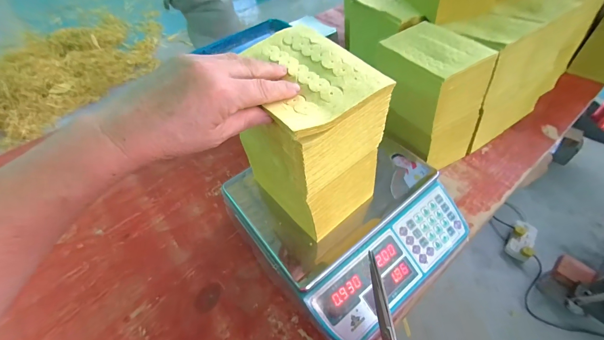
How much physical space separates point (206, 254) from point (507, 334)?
1320 mm

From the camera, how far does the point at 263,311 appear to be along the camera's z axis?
1.456 feet

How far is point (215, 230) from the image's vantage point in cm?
53.8

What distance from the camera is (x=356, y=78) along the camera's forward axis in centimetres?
27.5

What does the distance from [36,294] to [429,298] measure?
129.7 cm

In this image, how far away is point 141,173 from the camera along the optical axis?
643 millimetres

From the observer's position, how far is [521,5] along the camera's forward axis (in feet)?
1.776

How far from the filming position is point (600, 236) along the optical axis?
1.306 m

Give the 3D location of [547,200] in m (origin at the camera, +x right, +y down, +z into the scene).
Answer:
(1.253, 0.154, 1.420)

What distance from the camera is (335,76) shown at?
28.0cm

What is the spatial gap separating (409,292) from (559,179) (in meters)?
1.576

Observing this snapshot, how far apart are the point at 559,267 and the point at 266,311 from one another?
1.307m

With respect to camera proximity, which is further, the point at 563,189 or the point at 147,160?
the point at 563,189

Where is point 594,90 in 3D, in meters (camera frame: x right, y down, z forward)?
(0.721, -0.195, 0.685)

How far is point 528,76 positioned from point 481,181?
23.9 centimetres

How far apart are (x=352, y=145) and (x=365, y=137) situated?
2.0 centimetres

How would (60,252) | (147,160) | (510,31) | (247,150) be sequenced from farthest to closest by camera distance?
(60,252), (510,31), (247,150), (147,160)

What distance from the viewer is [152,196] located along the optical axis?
59.9 cm

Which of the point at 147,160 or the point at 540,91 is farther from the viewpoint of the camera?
the point at 540,91

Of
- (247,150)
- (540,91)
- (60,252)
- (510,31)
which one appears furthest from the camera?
(540,91)

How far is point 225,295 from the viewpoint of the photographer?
463 millimetres

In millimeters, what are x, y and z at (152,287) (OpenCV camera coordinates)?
(-259, 203, 480)

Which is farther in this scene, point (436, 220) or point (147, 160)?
point (436, 220)
